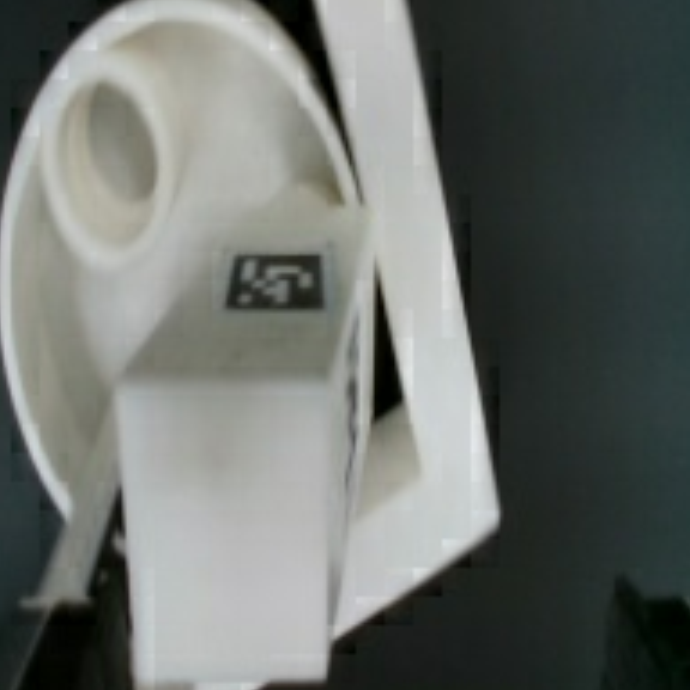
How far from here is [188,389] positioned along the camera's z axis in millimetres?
94

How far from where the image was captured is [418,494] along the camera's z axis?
6.86 inches

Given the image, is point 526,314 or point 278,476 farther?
point 526,314

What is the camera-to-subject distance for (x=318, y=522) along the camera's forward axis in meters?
0.100

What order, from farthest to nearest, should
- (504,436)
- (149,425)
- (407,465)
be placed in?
(504,436) > (407,465) > (149,425)

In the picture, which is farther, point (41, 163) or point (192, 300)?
point (41, 163)

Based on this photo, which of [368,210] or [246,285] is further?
[368,210]

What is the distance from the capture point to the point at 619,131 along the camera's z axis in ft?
0.618

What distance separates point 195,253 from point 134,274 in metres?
0.019

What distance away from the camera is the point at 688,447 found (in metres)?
0.217

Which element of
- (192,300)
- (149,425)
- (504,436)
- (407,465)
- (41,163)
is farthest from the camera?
(504,436)

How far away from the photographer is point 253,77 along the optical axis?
16.0 cm

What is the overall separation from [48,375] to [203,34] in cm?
7.3

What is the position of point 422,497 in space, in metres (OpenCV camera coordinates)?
(0.024, 0.026, 0.175)

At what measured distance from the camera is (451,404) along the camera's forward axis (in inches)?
6.66

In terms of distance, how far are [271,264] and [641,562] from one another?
17.5cm

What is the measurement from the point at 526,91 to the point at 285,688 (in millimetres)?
150

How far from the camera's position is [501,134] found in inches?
7.25

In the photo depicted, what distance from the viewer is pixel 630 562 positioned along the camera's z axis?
8.89 inches

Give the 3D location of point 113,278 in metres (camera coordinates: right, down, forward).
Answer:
(-0.071, -0.011, 0.172)

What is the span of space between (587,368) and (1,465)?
0.671 ft

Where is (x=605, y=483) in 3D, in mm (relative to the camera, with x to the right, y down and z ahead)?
(98, 29, 217)

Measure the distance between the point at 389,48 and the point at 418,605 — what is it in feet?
0.411
